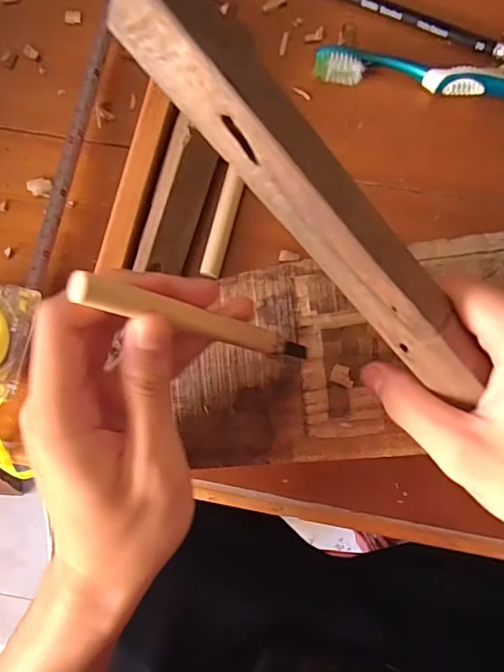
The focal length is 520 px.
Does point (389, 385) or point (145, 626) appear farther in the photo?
point (145, 626)

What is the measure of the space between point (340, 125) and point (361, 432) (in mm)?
193

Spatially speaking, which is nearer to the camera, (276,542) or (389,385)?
(389,385)

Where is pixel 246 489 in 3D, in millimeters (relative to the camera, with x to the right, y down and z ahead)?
(-3, 96, 307)

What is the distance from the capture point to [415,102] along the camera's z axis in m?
0.344

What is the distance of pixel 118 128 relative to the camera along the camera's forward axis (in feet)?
1.167

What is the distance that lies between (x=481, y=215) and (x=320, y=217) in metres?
0.173

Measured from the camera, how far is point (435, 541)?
0.995 ft

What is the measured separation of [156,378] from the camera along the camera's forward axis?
20.1 centimetres

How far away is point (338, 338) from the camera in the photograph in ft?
0.928

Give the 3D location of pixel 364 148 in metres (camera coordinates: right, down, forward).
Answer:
(0.068, -0.111, 0.343)

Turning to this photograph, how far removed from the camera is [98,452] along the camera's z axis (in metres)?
0.193

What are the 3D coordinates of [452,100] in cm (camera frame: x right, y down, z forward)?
(11.9, -13.6, 34.0)

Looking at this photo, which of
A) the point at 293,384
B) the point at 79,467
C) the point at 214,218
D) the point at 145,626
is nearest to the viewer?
the point at 79,467

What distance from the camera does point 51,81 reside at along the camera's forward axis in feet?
1.176

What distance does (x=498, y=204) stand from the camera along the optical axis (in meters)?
0.331

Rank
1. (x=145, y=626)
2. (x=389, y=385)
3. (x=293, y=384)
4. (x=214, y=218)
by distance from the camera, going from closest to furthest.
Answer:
(x=389, y=385), (x=293, y=384), (x=214, y=218), (x=145, y=626)

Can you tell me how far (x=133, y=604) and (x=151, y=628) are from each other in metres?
0.181

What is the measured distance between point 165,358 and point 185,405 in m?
0.079

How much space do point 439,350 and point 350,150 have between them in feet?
0.575

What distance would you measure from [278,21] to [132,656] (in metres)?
0.445

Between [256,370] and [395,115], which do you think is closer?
[256,370]

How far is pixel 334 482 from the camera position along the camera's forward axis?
1.013ft
